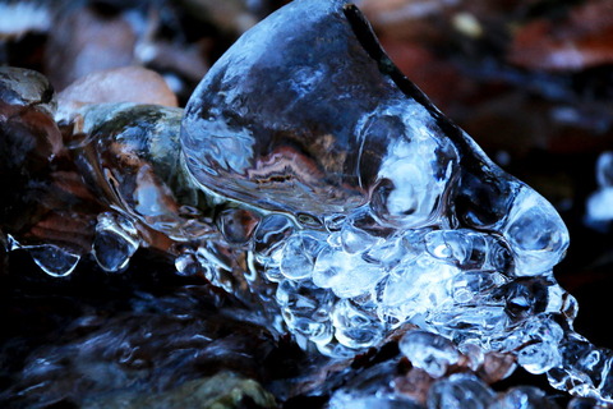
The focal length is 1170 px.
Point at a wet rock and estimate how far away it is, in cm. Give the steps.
Position in the image: (114, 90)
Opposite edges: (58, 97), (166, 83)
Span in the image = sqrt((166 - 58)**2 + (97 - 83)**2) = 109 px
Physical span ~ 5.1 cm
Distance from the camera = focal length * physical span / span in the image = 1170 * 5.1 / 109 = 54.7 cm
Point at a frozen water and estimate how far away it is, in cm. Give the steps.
Position in the image: (429, 352)
Opposite edges: (401, 340), (456, 363)
Span in the image = sqrt((456 - 401)**2 + (363 - 340)**2) = 60 px
Physical span ~ 2.2 cm
Distance from the camera = focal length * physical span / span in the image = 1170 * 2.2 / 60 = 42.9 cm
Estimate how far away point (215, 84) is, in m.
0.432
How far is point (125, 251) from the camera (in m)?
0.488
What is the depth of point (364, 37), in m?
0.446
